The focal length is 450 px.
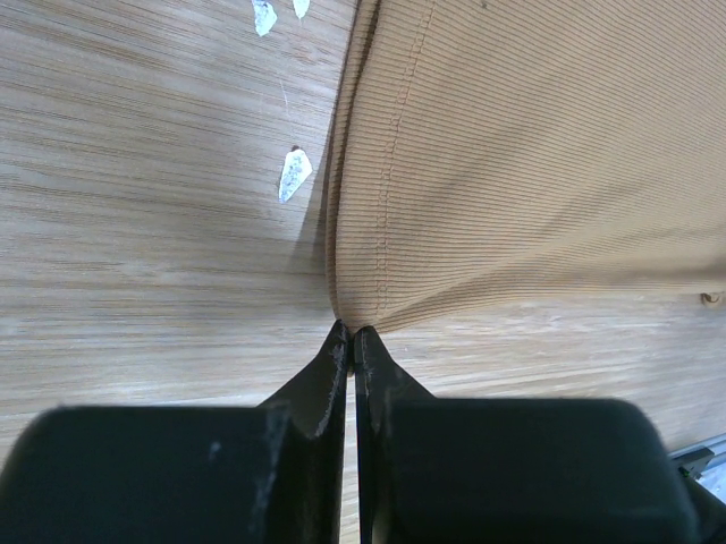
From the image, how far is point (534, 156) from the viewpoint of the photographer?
0.571 ft

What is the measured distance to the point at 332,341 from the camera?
0.12m

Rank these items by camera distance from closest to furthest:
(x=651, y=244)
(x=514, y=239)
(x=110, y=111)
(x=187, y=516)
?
(x=187, y=516)
(x=110, y=111)
(x=514, y=239)
(x=651, y=244)

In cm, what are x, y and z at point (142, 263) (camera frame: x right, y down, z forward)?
(-6.2, -0.3, 12.4)

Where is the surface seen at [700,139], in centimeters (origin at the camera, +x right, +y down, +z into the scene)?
(17.0, -6.8, 22.2)

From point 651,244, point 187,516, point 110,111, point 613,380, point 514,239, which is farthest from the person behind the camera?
point 613,380

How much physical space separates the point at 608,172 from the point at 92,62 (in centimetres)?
20.0

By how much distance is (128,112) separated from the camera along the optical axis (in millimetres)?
105

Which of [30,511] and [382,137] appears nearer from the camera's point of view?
[30,511]

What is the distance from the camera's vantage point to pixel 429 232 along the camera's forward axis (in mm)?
163

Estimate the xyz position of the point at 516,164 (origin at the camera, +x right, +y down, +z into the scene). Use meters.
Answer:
(0.059, -0.042, 0.171)

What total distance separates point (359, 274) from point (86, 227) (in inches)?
3.19

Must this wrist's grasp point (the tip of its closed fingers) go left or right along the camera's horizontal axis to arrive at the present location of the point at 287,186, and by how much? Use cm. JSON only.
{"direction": "left", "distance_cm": 1.9}

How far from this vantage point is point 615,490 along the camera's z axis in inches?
1.18

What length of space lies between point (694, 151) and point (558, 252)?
0.305 ft

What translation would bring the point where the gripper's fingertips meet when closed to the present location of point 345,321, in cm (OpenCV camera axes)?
(-0.3, -0.2, 0.7)

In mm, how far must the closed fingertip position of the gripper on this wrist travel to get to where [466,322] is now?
74

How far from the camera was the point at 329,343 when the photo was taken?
0.12m

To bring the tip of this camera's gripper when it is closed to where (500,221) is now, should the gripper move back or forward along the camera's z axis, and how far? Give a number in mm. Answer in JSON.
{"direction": "forward", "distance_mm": 30}

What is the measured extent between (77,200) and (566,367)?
0.869 ft

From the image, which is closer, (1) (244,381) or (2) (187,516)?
(2) (187,516)

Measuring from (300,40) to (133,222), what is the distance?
6.5 cm

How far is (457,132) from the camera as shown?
15.2 centimetres

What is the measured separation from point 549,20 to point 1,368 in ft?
0.65

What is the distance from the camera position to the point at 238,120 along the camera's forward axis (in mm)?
118

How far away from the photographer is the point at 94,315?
0.407 feet

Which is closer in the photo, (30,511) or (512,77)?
(30,511)
